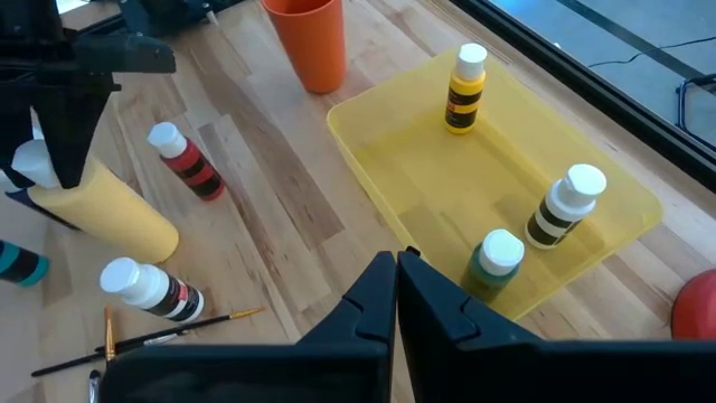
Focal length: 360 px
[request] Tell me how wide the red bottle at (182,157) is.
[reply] 3.3 centimetres
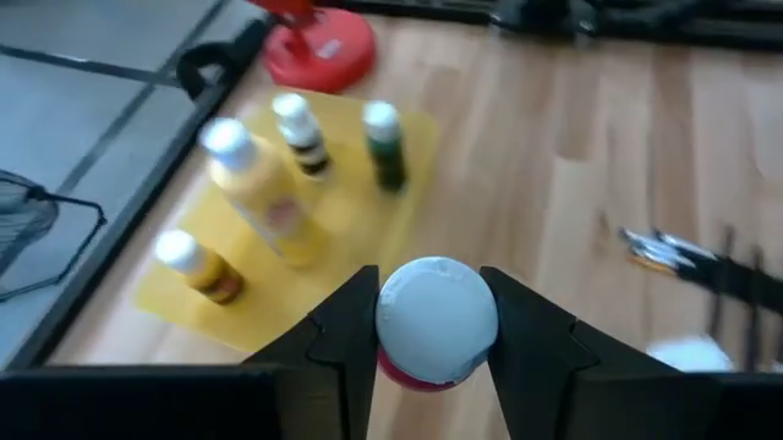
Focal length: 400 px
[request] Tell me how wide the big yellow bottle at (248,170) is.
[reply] 4.6 centimetres
